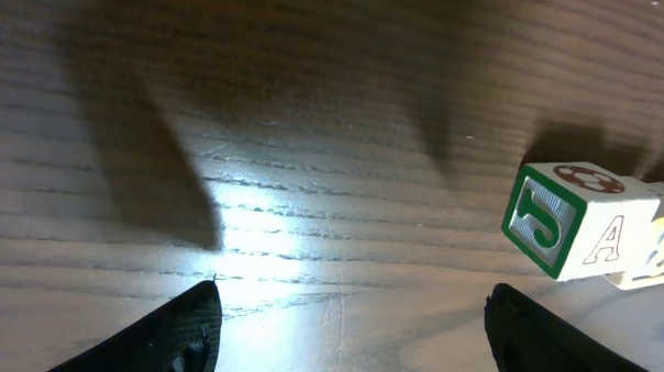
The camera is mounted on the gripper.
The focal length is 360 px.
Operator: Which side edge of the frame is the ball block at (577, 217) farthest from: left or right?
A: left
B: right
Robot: A
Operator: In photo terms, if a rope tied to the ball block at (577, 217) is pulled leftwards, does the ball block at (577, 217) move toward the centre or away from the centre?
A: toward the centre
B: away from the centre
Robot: A
